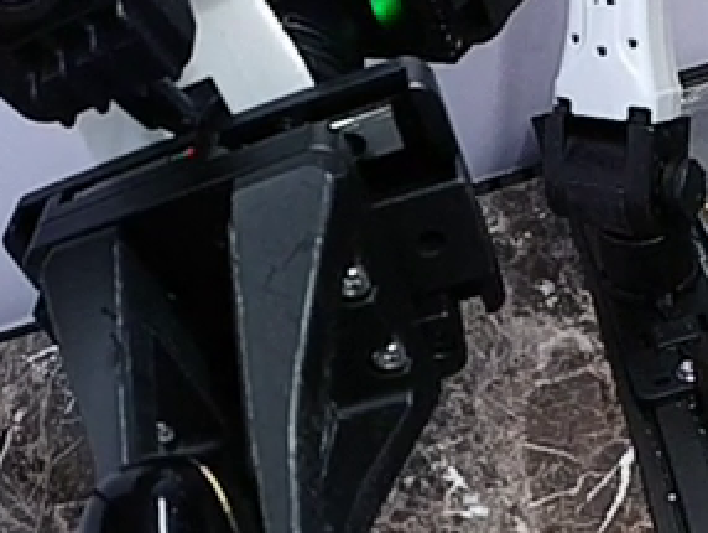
(1) Which is at less depth: pixel (58, 73) or pixel (592, 95)?
Solution: Pixel (58, 73)
(2) distance camera pixel (479, 231)
Solution: About 17.5 cm
(3) Between pixel (696, 373) and pixel (531, 343), what's closest to the camera?
Solution: Pixel (696, 373)
(4) Out of pixel (77, 63) and pixel (657, 380), which is closer in?
Solution: Pixel (77, 63)
